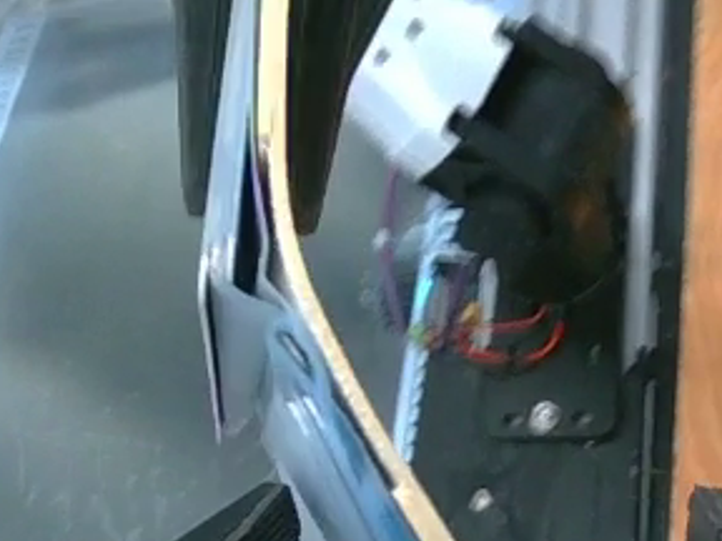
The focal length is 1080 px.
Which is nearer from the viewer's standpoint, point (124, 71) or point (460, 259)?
point (460, 259)

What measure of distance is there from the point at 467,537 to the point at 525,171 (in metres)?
0.184

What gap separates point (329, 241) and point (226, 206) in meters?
0.507

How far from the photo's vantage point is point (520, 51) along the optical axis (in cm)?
44.9

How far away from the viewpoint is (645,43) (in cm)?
62.1

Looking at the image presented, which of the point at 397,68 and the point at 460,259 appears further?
the point at 460,259

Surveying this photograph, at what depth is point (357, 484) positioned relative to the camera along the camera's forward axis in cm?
12.6

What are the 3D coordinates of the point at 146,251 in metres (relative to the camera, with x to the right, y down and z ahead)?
(-0.128, -0.010, 0.699)

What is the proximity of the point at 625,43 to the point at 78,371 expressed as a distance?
1.234 ft

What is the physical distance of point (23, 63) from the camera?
2.771 feet

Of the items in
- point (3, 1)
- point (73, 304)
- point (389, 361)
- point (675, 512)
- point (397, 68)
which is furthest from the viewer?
point (3, 1)

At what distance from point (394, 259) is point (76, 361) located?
0.206 meters

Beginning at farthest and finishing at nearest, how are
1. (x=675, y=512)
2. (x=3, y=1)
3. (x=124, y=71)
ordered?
(x=3, y=1) > (x=124, y=71) > (x=675, y=512)

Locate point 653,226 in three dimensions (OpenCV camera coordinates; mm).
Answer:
(155, -23, 559)

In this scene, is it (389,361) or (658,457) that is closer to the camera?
(658,457)

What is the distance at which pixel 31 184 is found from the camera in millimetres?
775

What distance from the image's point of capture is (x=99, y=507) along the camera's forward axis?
61.2cm

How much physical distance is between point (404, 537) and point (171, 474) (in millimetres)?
499

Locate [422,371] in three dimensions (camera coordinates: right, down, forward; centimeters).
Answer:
(3.4, 5.4, 56.8)

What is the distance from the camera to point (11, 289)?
0.731m

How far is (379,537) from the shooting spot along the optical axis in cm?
12.4

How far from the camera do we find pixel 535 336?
54.4cm
